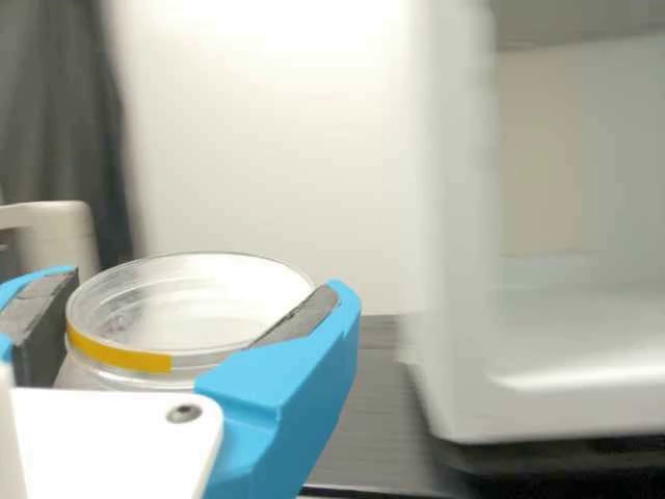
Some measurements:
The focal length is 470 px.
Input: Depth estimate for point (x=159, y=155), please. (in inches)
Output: Somewhere near 47.3 in.
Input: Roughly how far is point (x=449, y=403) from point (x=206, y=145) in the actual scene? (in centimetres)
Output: ~101.8 cm
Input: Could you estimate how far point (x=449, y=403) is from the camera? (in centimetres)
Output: 29.3 cm.
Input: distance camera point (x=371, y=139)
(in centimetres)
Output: Roughly 106.3 cm.
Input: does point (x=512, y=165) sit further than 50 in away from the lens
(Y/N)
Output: N
